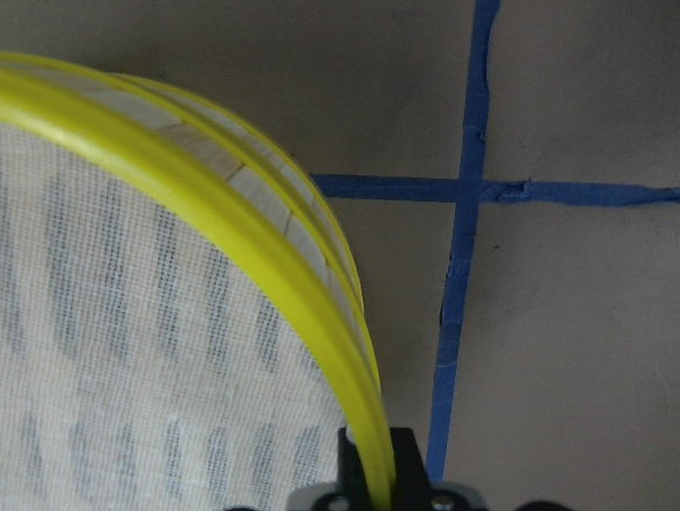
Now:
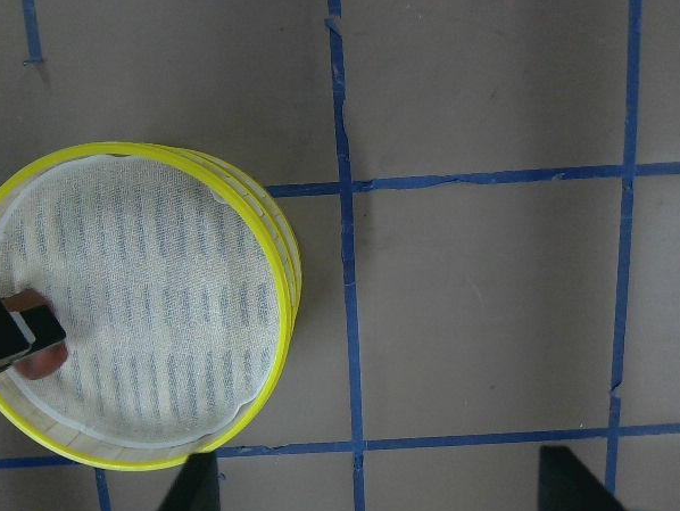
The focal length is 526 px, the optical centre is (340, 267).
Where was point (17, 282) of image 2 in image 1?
out of view
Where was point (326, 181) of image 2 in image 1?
[434, 176]
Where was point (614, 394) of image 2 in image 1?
out of view
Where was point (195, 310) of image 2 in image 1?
[151, 477]
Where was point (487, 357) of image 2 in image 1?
[658, 497]
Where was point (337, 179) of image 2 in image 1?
[455, 174]
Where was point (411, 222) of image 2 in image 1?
[580, 267]
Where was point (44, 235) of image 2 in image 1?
out of view
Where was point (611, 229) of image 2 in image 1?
out of view
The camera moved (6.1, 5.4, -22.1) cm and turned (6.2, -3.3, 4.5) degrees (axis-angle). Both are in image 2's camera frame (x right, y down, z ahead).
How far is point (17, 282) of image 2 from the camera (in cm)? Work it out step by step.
Same point in image 1: out of view, so can't triangulate
Estimated depth ~ 36.9 cm
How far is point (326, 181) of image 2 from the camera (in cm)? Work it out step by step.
Same point in image 1: (434, 176)
Lens distortion: small
With the camera's turn undone = (434, 176) rotated by (-6.2, 3.3, -4.5) degrees = (459, 225)
Disparity in x = 459 - 326 = 133 px
Pixels from centre = 459 - 340 = 119 px
Depth = (focal length * move right - pixels from centre * move ahead) / disparity = (526 * 6.1 - 119 * (-22.1)) / 133 = (3208.6 - (-2629.9)) / 133 = 5838.5 / 133 = 43.9 cm
